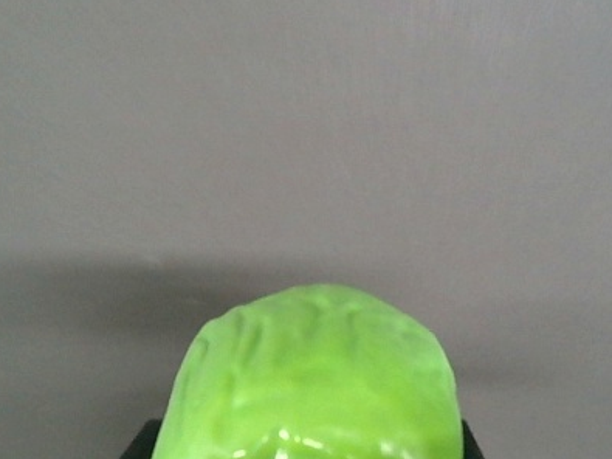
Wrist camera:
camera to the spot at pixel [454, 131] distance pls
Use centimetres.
25.9 centimetres or so.
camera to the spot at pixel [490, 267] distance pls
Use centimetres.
27.0 centimetres or so.
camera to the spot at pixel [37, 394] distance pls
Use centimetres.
28.1 centimetres or so.
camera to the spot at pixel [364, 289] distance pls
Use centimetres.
27.2 centimetres or so.
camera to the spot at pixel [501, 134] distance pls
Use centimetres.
25.9 centimetres or so.
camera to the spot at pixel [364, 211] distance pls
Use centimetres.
26.6 centimetres or so.
